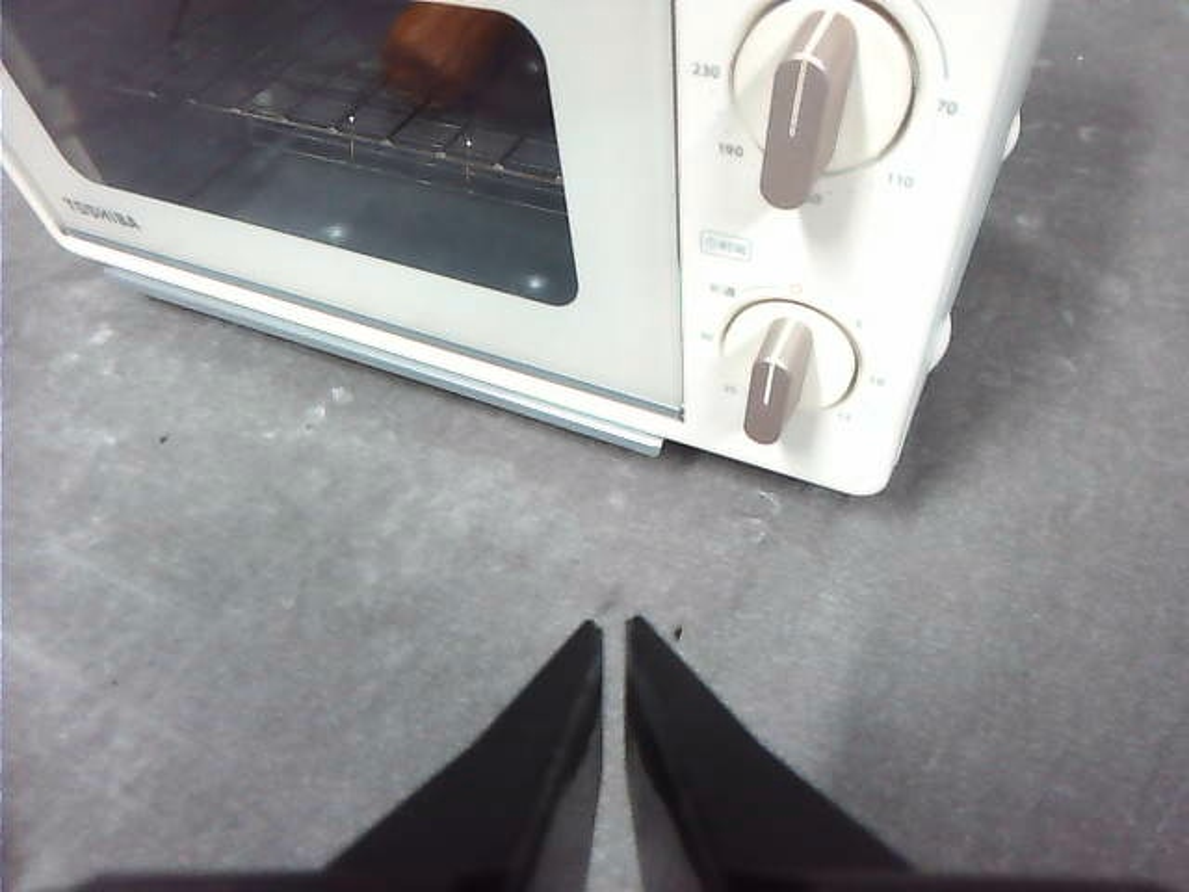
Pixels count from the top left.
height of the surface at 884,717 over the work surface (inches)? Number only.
0.0
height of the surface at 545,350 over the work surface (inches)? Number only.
1.8
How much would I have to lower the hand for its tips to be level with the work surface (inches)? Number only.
5.0
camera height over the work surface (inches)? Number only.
9.4
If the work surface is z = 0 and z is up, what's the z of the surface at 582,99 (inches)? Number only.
5.5
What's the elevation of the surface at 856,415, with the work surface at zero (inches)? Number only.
2.5
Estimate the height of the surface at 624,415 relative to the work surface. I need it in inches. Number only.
1.2
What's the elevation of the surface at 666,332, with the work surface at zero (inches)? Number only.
2.8
